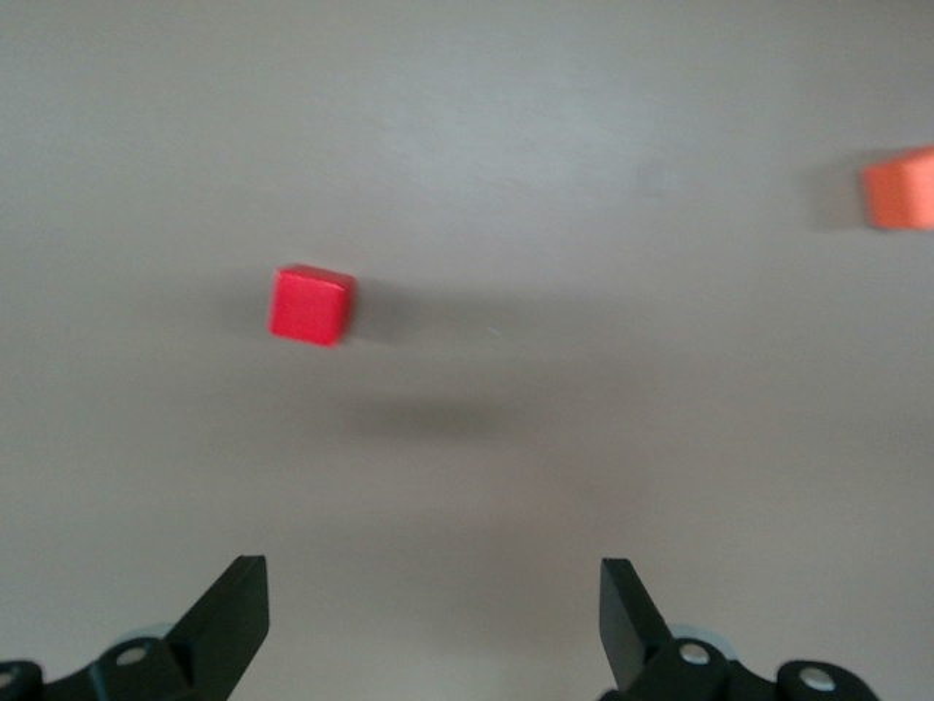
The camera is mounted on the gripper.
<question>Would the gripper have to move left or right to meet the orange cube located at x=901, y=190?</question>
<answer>right</answer>
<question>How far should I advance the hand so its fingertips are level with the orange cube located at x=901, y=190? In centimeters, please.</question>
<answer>26.0</answer>
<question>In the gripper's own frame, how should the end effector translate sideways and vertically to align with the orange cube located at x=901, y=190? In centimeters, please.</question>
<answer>right: 32.3; up: 16.1</answer>
